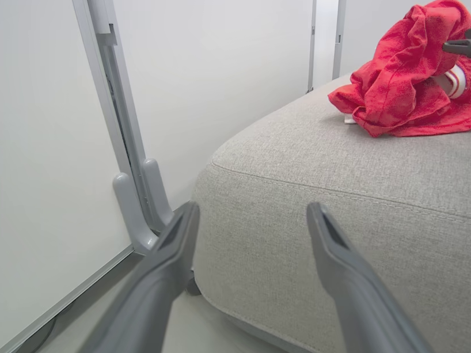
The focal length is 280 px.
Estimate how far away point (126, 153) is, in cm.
59.5
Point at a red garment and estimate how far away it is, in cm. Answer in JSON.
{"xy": [405, 79], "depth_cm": 29.6}
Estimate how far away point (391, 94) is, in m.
0.30
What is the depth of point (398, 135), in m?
0.32
